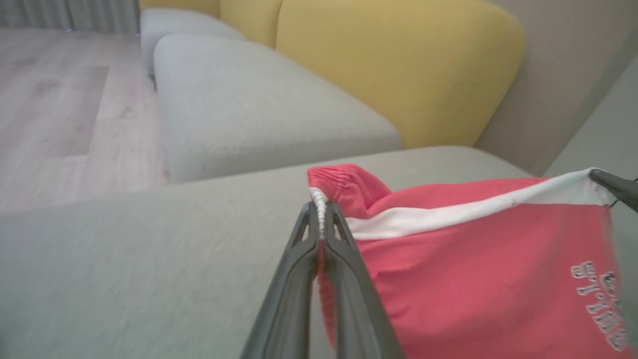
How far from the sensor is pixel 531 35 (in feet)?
2.264

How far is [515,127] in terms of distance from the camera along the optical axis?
0.766 m

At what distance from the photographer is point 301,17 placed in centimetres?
113.1

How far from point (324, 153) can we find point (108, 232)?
414 millimetres

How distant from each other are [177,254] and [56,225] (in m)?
0.115

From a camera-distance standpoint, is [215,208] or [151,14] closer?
[215,208]

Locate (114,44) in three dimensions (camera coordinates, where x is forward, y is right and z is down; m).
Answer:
(2.026, -1.784, -1.275)

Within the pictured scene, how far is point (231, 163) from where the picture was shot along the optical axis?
1.476 feet

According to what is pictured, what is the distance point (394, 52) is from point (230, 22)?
1.741 metres

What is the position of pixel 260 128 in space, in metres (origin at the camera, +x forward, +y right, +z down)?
(0.494, -0.118, -0.126)

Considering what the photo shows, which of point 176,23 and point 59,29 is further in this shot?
point 59,29

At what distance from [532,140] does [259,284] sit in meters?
0.925

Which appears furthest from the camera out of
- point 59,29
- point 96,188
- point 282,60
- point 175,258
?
point 59,29

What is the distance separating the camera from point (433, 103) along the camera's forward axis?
66.3 centimetres

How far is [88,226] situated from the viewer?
0.210m

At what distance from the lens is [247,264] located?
211 mm

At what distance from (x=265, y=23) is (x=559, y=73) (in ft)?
4.573

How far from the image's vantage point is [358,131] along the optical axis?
60.6 cm

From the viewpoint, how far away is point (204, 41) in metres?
0.991

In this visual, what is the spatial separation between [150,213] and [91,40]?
287.4 centimetres

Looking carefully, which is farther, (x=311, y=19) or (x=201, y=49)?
(x=311, y=19)

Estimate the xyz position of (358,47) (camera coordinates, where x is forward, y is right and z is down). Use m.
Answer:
(0.847, 0.137, -0.503)

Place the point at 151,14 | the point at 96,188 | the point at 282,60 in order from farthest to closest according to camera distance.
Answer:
the point at 151,14, the point at 282,60, the point at 96,188
